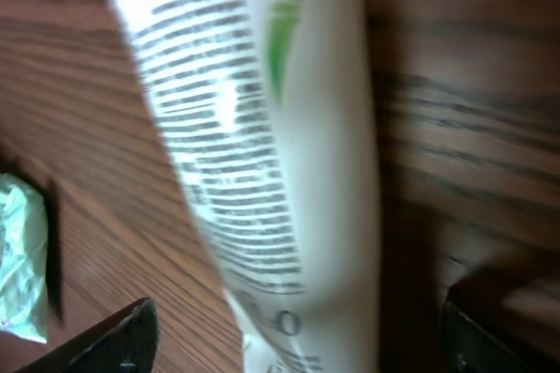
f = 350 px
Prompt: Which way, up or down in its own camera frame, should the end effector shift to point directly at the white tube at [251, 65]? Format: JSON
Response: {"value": "up"}

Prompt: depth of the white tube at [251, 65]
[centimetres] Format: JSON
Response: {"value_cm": 6}

